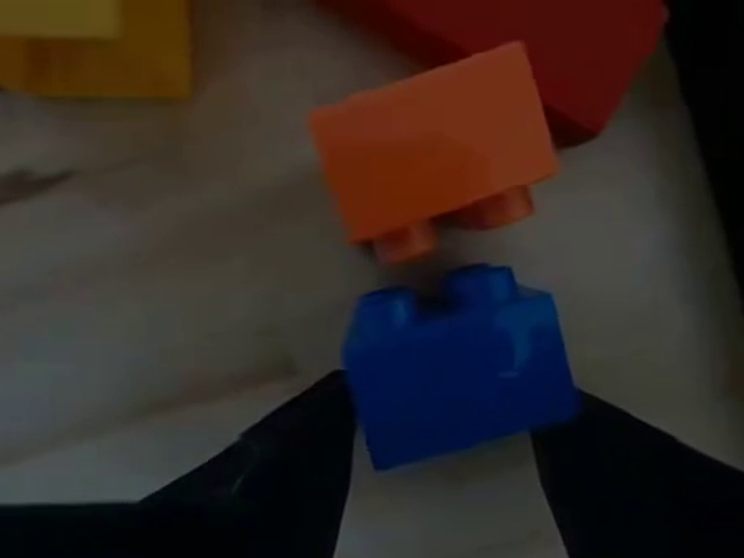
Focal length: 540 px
1. Which direction should the red block located at column 579, row 63 be nudged, right or left, to bring it sideways toward the orange block located at column 434, row 146 in the picture?
left
2. If the arm slides the yellow block located at column 55, row 38 to the left in the image, does that move it away from or toward the red block located at column 579, row 63?
away from
3. Tapping the yellow block located at column 55, row 38 on its left side as the camera sees it: will that move the yellow block located at column 55, row 38 away from the small blue block located at column 459, row 378?
no
4. If the image is revealed gradually from the bottom up, which of the yellow block located at column 55, row 38 or the small blue block located at column 459, row 378 appears first?
the small blue block
